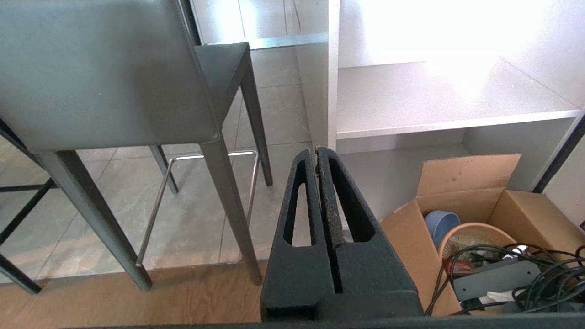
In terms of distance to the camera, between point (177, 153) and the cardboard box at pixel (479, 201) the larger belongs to point (177, 153).
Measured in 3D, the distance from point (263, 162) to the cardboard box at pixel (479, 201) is 0.704 m.
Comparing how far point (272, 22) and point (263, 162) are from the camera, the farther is point (272, 22).
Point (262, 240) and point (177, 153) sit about 0.673 m from each other.
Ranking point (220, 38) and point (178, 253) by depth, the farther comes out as point (220, 38).
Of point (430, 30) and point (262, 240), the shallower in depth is point (430, 30).
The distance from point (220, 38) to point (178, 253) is 1.837 m.
